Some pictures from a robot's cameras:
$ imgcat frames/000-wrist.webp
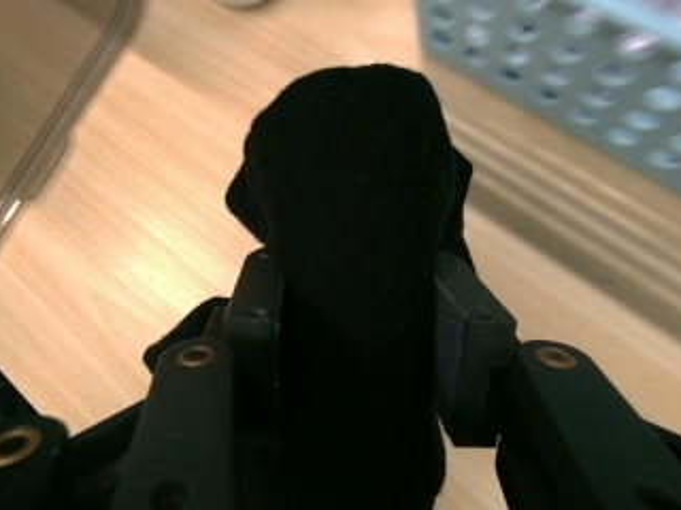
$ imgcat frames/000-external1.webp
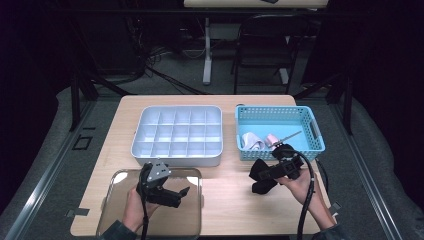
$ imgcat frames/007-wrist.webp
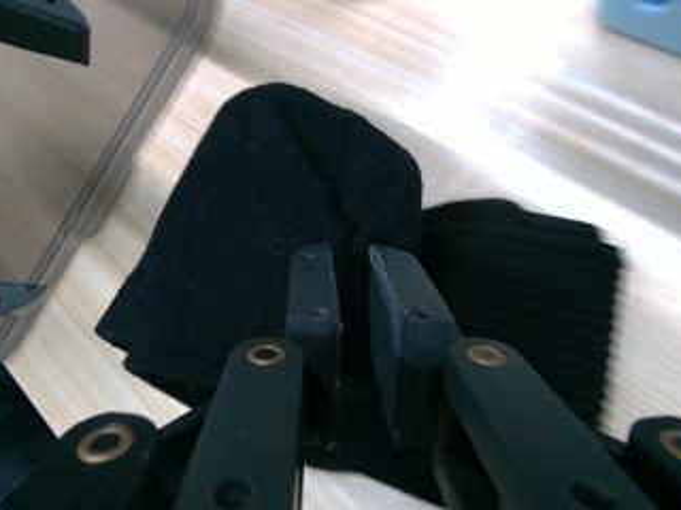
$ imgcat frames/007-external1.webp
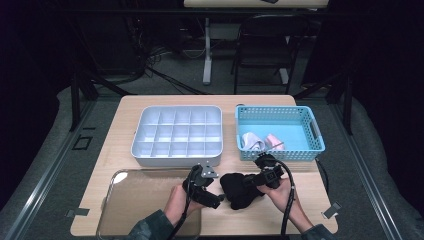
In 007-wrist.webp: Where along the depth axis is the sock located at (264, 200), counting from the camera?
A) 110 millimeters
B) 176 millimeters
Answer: A
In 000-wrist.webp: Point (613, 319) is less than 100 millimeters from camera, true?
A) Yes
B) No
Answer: B
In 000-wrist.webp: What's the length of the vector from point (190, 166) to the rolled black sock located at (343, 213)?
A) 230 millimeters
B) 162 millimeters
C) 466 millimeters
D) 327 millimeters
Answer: B
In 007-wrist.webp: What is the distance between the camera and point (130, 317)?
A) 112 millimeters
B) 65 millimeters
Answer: A
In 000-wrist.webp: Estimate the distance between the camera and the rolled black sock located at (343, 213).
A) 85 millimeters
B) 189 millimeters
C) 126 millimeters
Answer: A
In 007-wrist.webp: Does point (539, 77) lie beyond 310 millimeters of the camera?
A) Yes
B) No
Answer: B
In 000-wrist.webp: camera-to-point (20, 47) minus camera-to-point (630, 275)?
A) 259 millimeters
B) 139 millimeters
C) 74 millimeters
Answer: C
